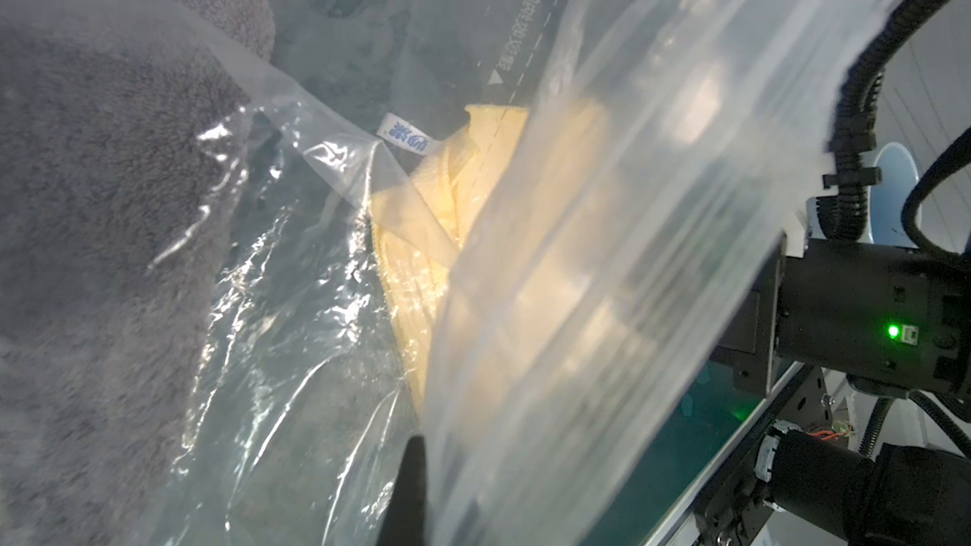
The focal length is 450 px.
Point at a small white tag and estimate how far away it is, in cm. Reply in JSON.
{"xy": [397, 131], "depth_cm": 21.4}
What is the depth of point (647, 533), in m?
0.34
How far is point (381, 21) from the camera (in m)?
0.21
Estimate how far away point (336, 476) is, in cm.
21.7
